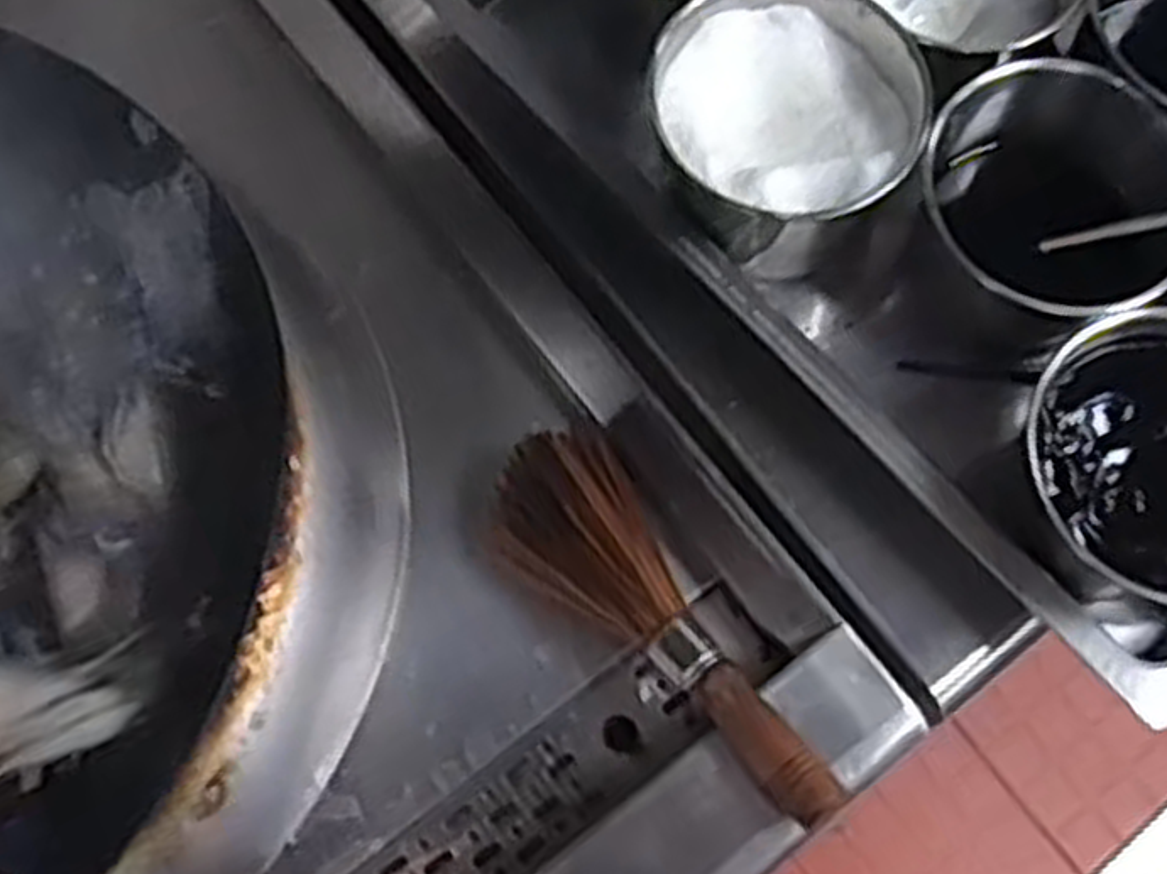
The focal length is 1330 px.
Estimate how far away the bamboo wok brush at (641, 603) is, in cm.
73.2
